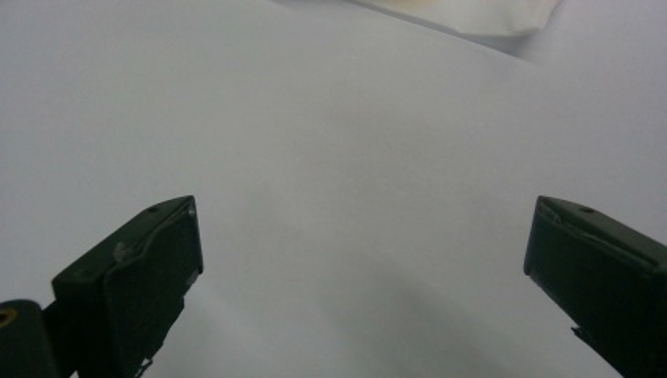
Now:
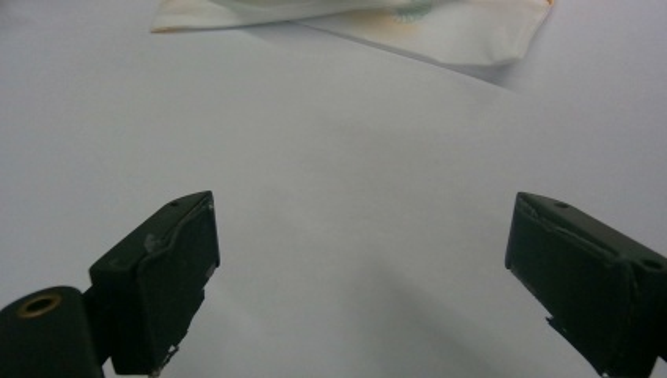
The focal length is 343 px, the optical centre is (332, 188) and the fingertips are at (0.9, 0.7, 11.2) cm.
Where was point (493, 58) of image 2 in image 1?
[513, 28]
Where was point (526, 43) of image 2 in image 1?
[547, 12]
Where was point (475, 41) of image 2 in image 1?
[496, 11]
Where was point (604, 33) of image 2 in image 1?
[628, 6]
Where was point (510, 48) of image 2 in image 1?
[531, 17]
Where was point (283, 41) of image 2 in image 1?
[300, 7]
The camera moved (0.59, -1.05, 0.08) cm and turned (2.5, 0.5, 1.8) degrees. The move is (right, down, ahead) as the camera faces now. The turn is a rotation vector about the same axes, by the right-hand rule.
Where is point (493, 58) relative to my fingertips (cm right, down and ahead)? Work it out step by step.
Match in image 1: (513, 28)
Lens distortion: small
With the camera's turn undone = (513, 28) rotated by (-2.5, -0.5, -1.8) degrees = (501, 41)
Shift in y = 41 - 58 = -17 px
Pixels from centre = 41 - 188 = -147 px
Depth = (focal length * move down - pixels from centre * move ahead) / shift = (343 * (-1.05) - (-147) * 0.08) / (-17) = (-360.15 - (-11.76)) / (-17) = -348.39 / (-17) = 20.5 cm
Right of the camera ~ 9.7 cm
Down from the camera ~ -7.9 cm
Offset = (right, down, depth) - fingertips = (9.7, -7.9, 20.5) - (0.9, 0.7, 11.2) = (8.8, -8.6, 9.3) cm
Between the fingers? no
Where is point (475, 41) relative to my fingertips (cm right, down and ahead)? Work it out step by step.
Match in image 1: (496, 11)
Lens distortion: small
With the camera's turn undone = (496, 11) rotated by (-2.5, -0.5, -1.8) degrees = (484, 25)
Shift in y = 25 - 41 = -16 px
Pixels from centre = 25 - 188 = -163 px
Depth = (focal length * move down - pixels from centre * move ahead) / shift = (343 * (-1.05) - (-163) * 0.08) / (-16) = (-360.15 - (-13.04)) / (-16) = -347.11 / (-16) = 21.7 cm
Right of the camera = (x - centre x) * depth / focal length = (475 - 332) * 21.7 / 343 = 9.0 cm
Down from the camera = (y - centre y) * depth / focal length = (41 - 188) * 21.7 / 343 = -9.3 cm
Offset = (right, down, depth) - fingertips = (9.0, -9.3, 21.7) - (0.9, 0.7, 11.2) = (8.1, -10.0, 10.5) cm
Between the fingers? no
